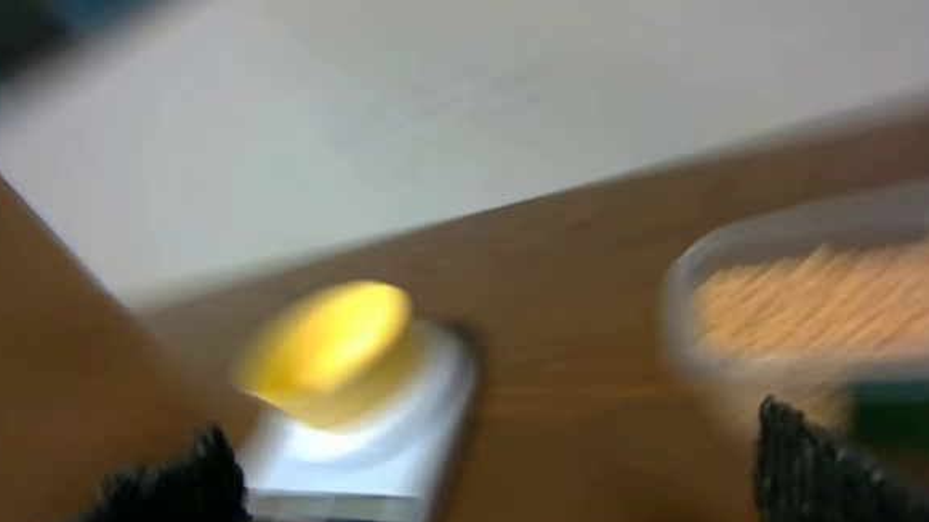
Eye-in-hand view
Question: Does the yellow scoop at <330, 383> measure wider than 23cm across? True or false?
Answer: false

